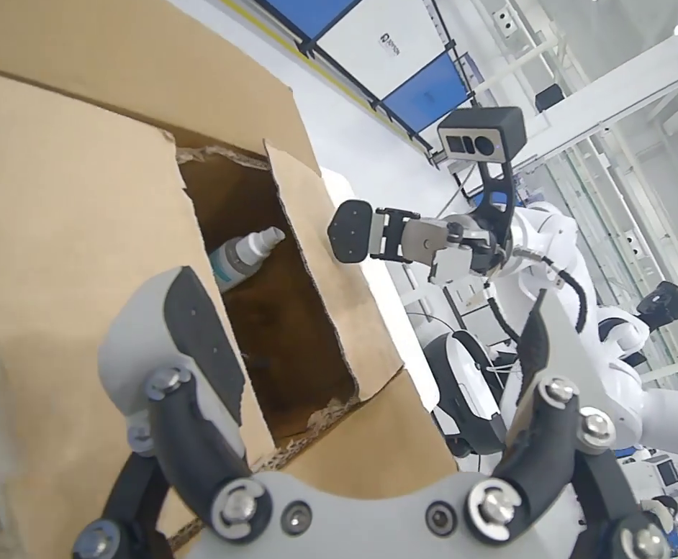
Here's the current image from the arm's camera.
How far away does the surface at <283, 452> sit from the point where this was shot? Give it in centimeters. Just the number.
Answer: 21.2
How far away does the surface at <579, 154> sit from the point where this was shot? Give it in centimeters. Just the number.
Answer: 539.0
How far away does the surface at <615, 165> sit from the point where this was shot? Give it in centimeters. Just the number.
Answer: 520.7
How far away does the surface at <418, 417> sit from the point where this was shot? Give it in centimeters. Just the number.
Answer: 32.8
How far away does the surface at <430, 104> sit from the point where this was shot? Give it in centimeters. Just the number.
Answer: 417.3
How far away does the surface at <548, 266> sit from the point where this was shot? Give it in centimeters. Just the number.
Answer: 34.6
